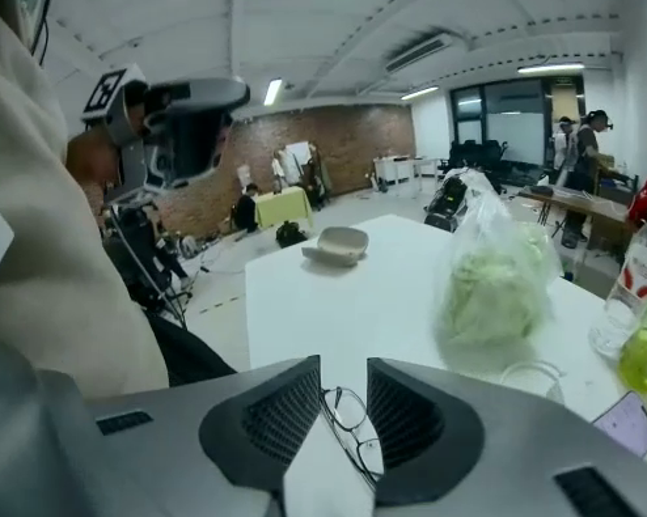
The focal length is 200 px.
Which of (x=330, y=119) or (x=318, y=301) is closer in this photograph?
(x=318, y=301)

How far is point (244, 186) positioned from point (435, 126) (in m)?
5.16

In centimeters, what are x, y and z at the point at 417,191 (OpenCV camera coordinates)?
(219.3, -159.1, 423.3)

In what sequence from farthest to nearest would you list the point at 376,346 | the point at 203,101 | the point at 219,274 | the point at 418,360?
the point at 219,274
the point at 376,346
the point at 418,360
the point at 203,101

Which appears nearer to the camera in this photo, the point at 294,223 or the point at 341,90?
the point at 294,223

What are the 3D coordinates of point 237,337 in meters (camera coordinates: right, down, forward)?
(-0.672, 0.607, 1.423)

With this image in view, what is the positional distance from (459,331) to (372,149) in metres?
5.58

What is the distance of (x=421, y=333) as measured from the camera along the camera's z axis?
0.27 metres

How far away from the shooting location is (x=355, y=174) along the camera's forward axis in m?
4.92

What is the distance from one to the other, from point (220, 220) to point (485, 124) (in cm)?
688.9

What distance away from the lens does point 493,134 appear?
11.077 ft

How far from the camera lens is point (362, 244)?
1.730ft

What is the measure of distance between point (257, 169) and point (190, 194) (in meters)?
1.61

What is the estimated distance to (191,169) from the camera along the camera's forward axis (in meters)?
0.19

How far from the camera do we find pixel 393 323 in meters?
0.30

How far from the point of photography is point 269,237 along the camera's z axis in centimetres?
332.4

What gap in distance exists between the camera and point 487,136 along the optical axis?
3.52 meters

